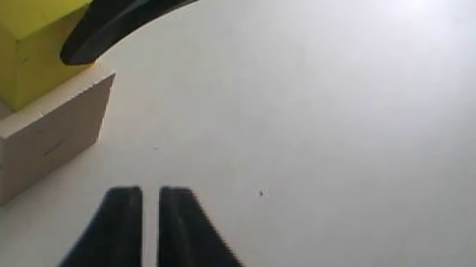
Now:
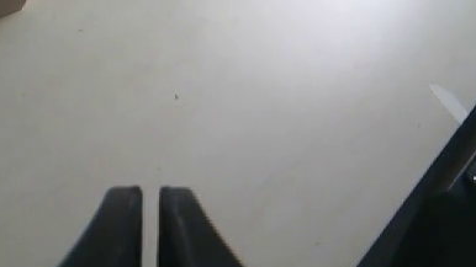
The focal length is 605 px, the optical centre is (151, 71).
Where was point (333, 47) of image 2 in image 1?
[411, 106]
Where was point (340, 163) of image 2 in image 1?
[451, 226]
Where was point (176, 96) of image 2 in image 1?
[261, 192]
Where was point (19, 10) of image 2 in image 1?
[94, 143]
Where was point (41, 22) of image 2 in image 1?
[116, 149]
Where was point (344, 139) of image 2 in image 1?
[449, 200]
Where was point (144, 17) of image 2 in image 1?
[213, 121]
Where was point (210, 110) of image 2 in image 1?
[298, 199]
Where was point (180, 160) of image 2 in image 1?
[280, 257]
